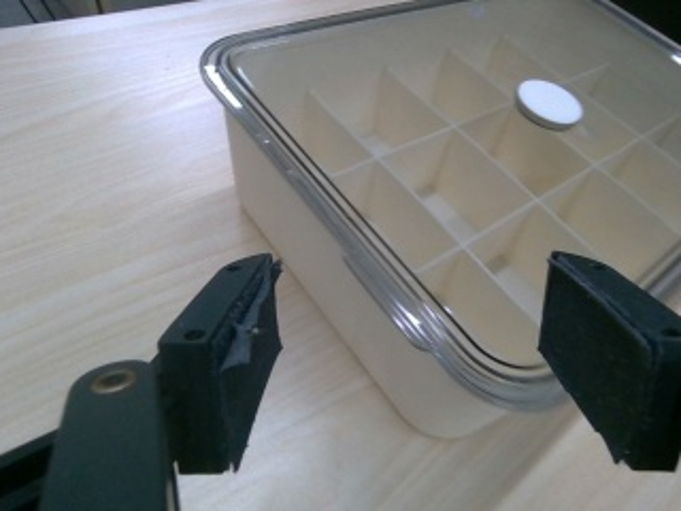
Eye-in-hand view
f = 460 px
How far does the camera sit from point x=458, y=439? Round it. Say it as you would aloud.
eight inches
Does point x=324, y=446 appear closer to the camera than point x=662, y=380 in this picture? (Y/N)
N
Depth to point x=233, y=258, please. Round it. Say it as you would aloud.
ten inches
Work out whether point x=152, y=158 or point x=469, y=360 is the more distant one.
point x=152, y=158
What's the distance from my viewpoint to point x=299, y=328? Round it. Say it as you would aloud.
nine inches
